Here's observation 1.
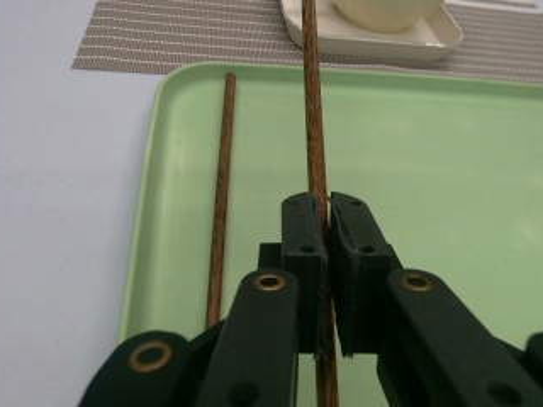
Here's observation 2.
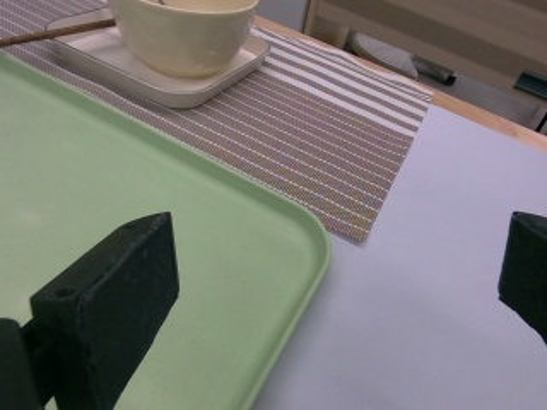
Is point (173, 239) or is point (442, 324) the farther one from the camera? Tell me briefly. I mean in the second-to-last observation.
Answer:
Looks like point (173, 239).
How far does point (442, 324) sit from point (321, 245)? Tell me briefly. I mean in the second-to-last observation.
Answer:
Somewhere around 3.0 cm.
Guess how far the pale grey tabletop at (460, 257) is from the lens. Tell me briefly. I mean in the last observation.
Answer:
Depth: 23.4 cm.
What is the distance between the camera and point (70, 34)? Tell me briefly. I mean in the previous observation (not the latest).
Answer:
Looks like 25.6 cm.
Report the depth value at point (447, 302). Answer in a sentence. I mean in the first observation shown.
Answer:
Point (447, 302) sits about 6.4 cm away.
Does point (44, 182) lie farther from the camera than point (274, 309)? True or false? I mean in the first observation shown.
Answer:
true
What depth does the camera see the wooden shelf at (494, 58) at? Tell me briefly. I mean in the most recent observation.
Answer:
Maybe 117.6 cm.
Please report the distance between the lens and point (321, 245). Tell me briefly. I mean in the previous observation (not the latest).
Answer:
About 8.2 cm.
